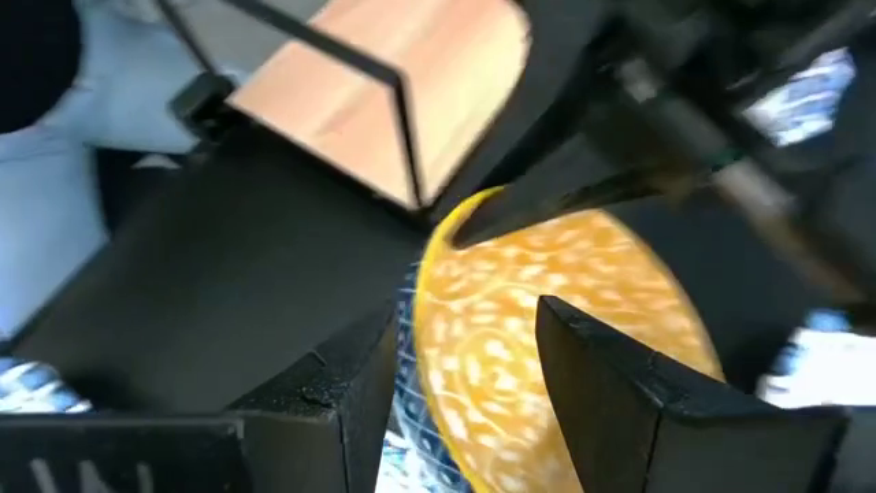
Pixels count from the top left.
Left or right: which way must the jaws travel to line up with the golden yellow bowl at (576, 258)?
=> Right
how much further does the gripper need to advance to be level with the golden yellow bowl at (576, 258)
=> 7.3 cm
